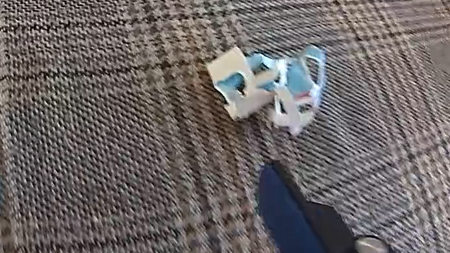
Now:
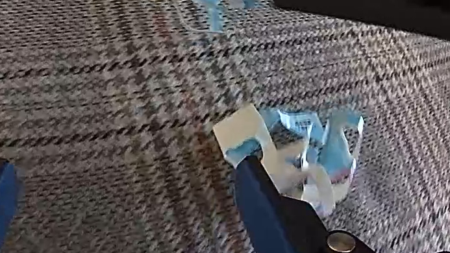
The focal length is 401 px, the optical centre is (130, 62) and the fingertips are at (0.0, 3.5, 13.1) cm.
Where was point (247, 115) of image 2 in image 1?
[233, 55]
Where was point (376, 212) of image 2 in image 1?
[353, 145]
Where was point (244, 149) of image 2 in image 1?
[231, 82]
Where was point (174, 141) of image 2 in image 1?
[180, 76]
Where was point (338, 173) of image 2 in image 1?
[300, 93]
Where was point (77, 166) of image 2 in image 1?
[104, 92]
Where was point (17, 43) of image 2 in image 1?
[58, 4]
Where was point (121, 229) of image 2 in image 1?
[137, 139]
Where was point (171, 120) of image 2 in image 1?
[178, 60]
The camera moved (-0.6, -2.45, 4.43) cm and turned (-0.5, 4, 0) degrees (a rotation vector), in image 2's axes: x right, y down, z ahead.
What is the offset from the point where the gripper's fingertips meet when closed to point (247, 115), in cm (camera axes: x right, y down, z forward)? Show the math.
Match in image 1: (233, 55)
Lens distortion: small
With the camera's turn undone = (233, 55) rotated by (0.5, -4, 0) degrees = (204, 52)
Parallax in y = 52 - 115 = -63 px
Pixels from centre = 52 - 62 = -10 px
Depth = (focal length × move down - pixels from centre × move ahead) / parallax = (401 × (-2.45) - (-10) × 4.43) / (-63) = (-982.45 - (-44.3)) / (-63) = -938.15 / (-63) = 14.9 cm
Right of the camera ≈ 4.5 cm
Down from the camera ≈ 2.0 cm
From the fingertips = (right, down, depth) - fingertips = (4.5, 2.0, 14.9) - (0.0, 3.5, 13.1) = (4.5, -1.5, 1.8) cm
Would closing now pinch that exact spot? no
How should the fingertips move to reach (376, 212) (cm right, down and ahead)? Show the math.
Match in image 1: (353, 145)
Lens distortion: too large to triangulate
Estimated depth ≈ 14.0 cm
Right of the camera ≈ 10.6 cm
Down from the camera ≈ 6.5 cm
From the fingertips = (right, down, depth) - fingertips = (10.6, 6.5, 14.0) - (0.0, 3.5, 13.1) = (10.6, 3.0, 0.9) cm
Would closing now pinch that exact spot? no
